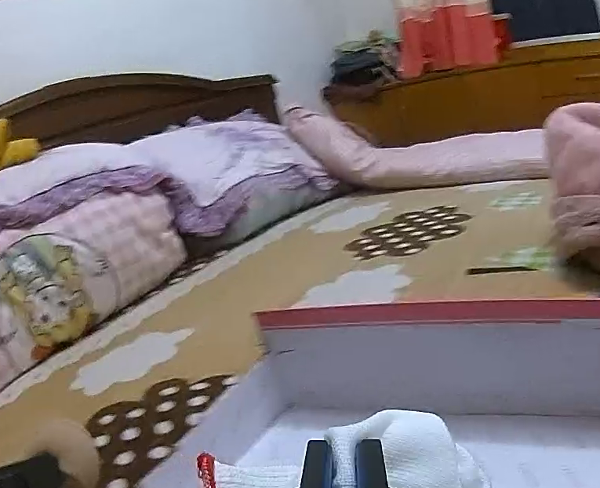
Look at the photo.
Prompt: What's the depth of the spot at (397, 349) in this frame?
(A) 32.9 inches
(B) 20.4 inches
(C) 12.6 inches
(D) 53.2 inches
Response: (C) 12.6 inches

Prompt: Any idea how far the spot at (366, 275) is from the spot at (478, 23)?
(A) 23.1 inches
(B) 85.8 inches
(C) 165.5 inches
(D) 44.5 inches
Response: (B) 85.8 inches

Prompt: Find the real distance, not the image one, between the spot at (420, 340) and the spot at (366, 33).
(A) 198.7 inches
(B) 342.4 inches
(C) 115.3 inches
(D) 590.0 inches
Response: (C) 115.3 inches

